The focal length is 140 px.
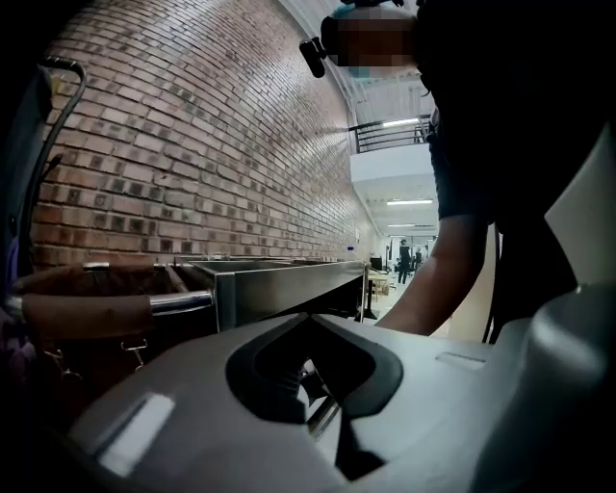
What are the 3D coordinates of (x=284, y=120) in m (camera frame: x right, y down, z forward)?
(-0.193, -1.006, 0.960)

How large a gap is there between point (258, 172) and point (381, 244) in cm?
558.9

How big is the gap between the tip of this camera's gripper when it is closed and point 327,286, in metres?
0.289

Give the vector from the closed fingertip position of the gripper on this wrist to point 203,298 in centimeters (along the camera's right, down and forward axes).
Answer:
(-13.5, 1.3, 3.9)

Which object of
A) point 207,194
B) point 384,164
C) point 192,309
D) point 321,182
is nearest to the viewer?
point 192,309

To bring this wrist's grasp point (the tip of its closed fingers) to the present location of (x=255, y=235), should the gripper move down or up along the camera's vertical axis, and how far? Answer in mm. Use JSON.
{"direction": "up", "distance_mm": 105}

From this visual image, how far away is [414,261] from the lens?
15.428ft

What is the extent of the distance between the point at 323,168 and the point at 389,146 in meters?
1.944

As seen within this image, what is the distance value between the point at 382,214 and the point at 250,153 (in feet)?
16.007

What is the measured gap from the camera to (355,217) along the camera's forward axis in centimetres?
297.3

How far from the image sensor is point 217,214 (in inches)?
23.10

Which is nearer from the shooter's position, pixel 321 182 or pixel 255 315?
pixel 255 315

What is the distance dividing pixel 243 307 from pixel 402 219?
567.8 centimetres

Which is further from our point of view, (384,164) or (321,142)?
(384,164)

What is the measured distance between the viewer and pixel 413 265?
4.711m

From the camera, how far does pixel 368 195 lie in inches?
133.70

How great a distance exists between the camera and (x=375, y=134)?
2.743 m

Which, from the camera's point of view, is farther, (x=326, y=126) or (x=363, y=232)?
(x=363, y=232)

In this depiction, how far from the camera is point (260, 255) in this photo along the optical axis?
0.817m

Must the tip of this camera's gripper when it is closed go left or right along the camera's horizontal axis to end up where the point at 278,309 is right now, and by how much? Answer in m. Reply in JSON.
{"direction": "left", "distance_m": 0.059}

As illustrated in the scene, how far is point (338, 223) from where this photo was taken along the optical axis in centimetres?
201.7

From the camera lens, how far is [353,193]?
286.8 cm

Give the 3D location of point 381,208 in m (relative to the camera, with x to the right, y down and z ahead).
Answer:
(2.290, -1.129, 4.181)

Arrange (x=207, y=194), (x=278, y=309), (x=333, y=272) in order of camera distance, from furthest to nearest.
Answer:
(x=207, y=194)
(x=333, y=272)
(x=278, y=309)

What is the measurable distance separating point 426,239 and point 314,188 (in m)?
5.401

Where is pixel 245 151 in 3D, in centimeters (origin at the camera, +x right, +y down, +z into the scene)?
(-34.9, -52.2, 69.7)

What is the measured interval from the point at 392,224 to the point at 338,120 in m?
4.110
